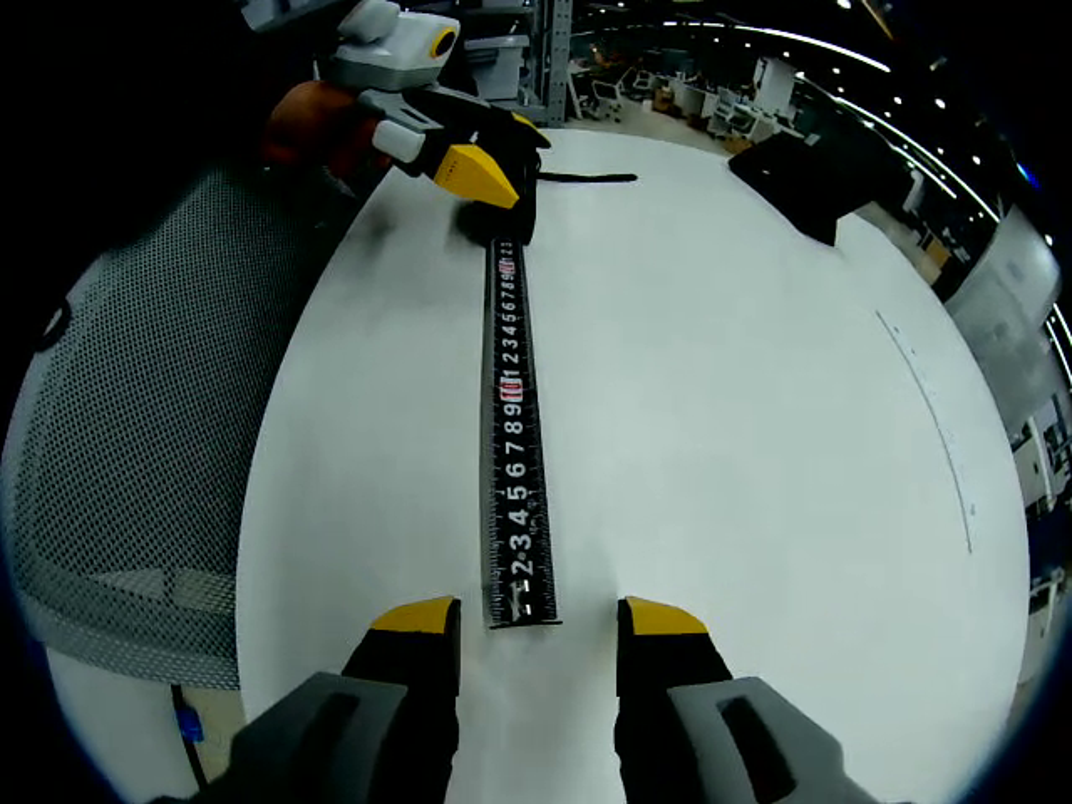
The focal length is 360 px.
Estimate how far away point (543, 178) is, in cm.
29.4
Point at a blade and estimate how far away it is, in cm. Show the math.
Position in the image: (513, 451)
Opposite edges: (480, 433), (540, 427)
Apparent span = √((540 - 480)² + (433 - 427)²) = 60 px
Physical span ≈ 2.7 cm
Distance = focal length × physical span / apparent span = 360 × 2.7 / 60 = 16.2 cm
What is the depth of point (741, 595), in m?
0.131
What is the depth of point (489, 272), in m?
0.210
